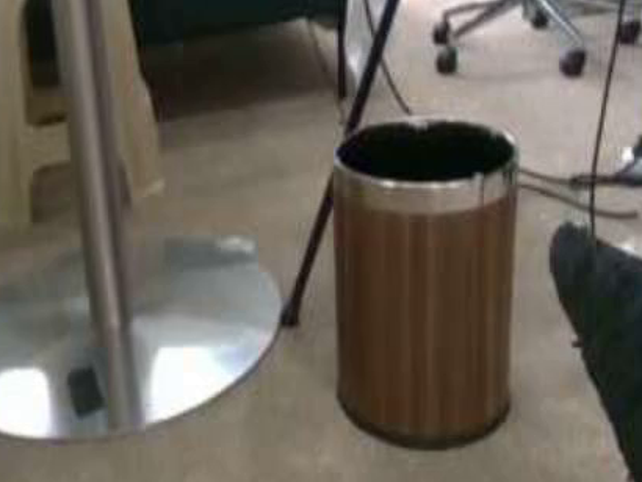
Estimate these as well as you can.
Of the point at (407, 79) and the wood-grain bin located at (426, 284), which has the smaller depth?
The wood-grain bin located at (426, 284), it seems.

